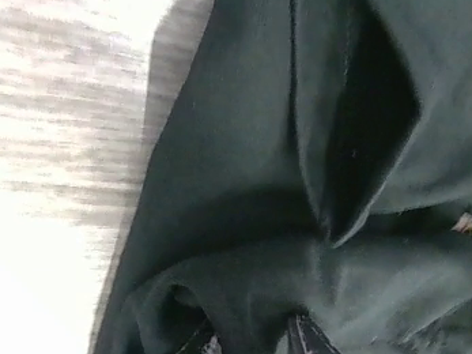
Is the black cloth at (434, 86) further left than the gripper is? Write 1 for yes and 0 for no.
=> 0
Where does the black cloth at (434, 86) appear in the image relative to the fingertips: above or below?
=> The black cloth at (434, 86) appears above the fingertips in the image.
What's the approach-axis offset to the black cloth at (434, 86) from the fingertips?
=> Around 55mm forward.
